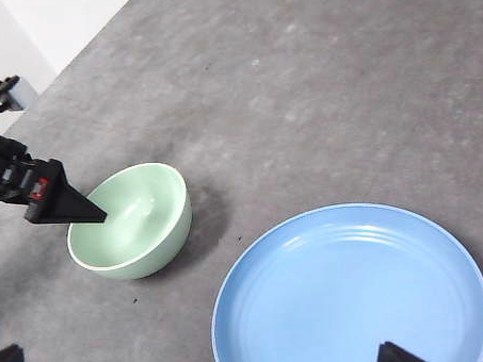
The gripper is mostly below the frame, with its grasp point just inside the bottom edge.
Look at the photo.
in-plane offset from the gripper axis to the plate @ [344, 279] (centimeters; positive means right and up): (11.7, -9.7)
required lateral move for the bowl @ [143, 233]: left
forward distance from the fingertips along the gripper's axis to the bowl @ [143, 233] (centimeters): 38.9
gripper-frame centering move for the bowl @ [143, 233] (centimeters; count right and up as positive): (-6.2, -10.8)
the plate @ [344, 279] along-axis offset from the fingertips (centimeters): 25.1
